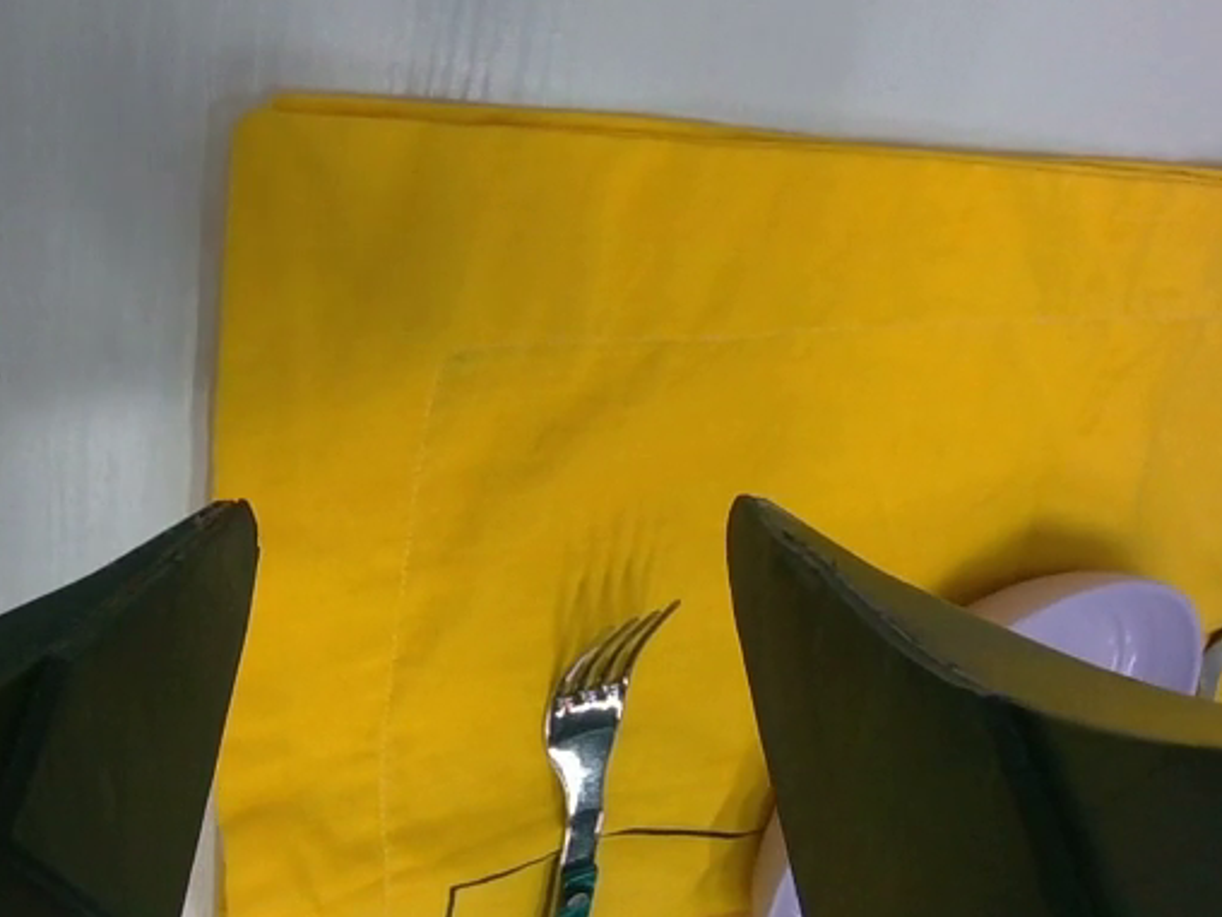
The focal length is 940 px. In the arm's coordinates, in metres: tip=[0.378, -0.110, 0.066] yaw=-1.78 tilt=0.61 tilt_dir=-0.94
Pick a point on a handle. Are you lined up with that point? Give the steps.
Handle: pixel (578, 877)
Spot straight below the gripper: (391, 413)
Error right in the image ~ 0.049 m
Error up in the image ~ -0.163 m
Image right, in the arm's axes = (cos(yaw), sin(yaw)) = (cos(-1.78), sin(-1.78)) = (-0.208, -0.978)
Image up, in the arm's axes = (-sin(yaw), cos(yaw)) = (0.978, -0.208)
Move = error right * image right + error up * image up = 0.049 * (-0.208, -0.978) + (-0.163) * (0.978, -0.208) = (-0.170, -0.014) m
New position = tip + move = (0.378, -0.110) + (-0.170, -0.014) = (0.208, -0.124) m
Distance to move = sqrt((-0.170)**2 + (-0.014)**2) = 0.171 m
Lined up (within 0.02 m)? 0.171 >= 0.02, so no
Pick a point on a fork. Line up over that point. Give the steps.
Fork: pixel (583, 716)
Spot straight below the gripper: (391, 413)
Error right in the image ~ 0.049 m
Error up in the image ~ -0.102 m
Image right, in the arm's axes = (cos(yaw), sin(yaw)) = (cos(-1.78), sin(-1.78)) = (-0.208, -0.978)
Image up, in the arm's axes = (-sin(yaw), cos(yaw)) = (0.978, -0.208)
Move = error right * image right + error up * image up = 0.049 * (-0.208, -0.978) + (-0.102) * (0.978, -0.208) = (-0.110, -0.027) m
New position = tip + move = (0.378, -0.110) + (-0.110, -0.027) = (0.268, -0.137) m
Distance to move = sqrt((-0.110)**2 + (-0.027)**2) = 0.113 m
Lined up before moving (within 0.02 m)? 0.113 >= 0.02, so no
